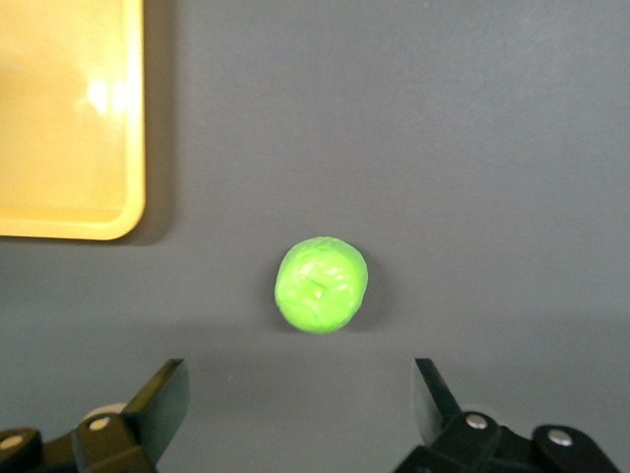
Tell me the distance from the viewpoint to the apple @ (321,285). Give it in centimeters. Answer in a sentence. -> From the viewpoint of this photo, the apple @ (321,285) is 28.0 centimeters away.
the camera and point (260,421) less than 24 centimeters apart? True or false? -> False
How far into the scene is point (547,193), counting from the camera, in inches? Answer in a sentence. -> The camera sees point (547,193) at a depth of 12.8 inches.
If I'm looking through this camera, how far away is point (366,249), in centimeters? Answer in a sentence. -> Along the camera's viewing axis, point (366,249) is 33.9 centimeters out.
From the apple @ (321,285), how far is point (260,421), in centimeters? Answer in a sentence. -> Measured point to point, the apple @ (321,285) and point (260,421) are 17.3 centimeters apart.
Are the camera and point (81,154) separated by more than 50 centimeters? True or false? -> False
